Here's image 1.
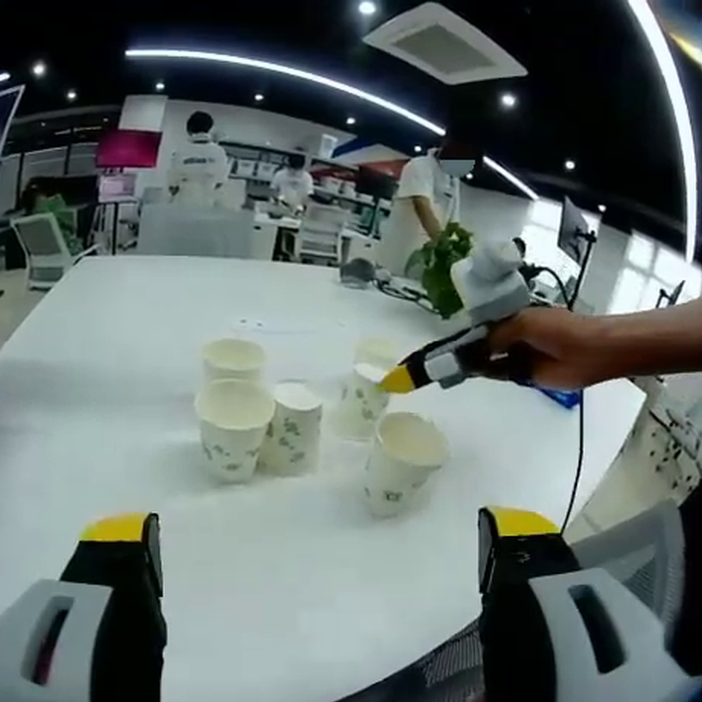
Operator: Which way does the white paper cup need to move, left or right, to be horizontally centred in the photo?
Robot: Right
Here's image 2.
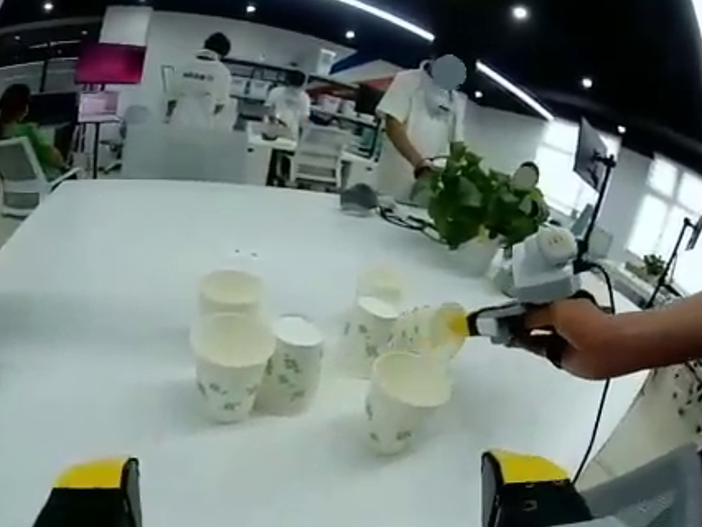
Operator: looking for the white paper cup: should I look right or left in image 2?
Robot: Left
